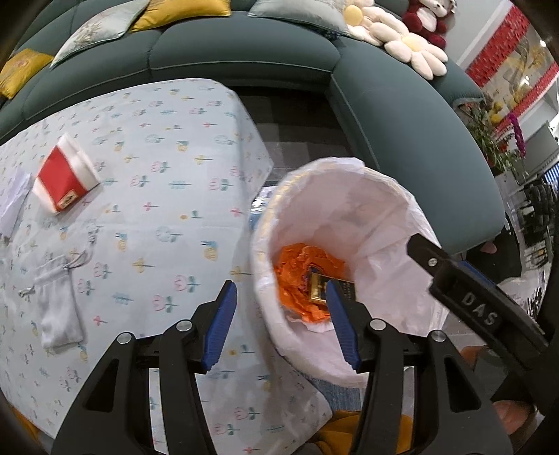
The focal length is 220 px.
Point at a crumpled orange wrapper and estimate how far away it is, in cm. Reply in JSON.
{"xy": [293, 276], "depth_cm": 36.8}
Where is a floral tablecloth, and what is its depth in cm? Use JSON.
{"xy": [157, 157], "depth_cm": 21.9}
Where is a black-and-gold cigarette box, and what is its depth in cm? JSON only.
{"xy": [316, 288], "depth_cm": 35.4}
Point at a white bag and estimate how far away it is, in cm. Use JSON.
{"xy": [349, 196], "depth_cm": 29.1}
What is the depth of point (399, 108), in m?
0.496
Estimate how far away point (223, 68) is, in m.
0.576
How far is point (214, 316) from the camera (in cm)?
8.2
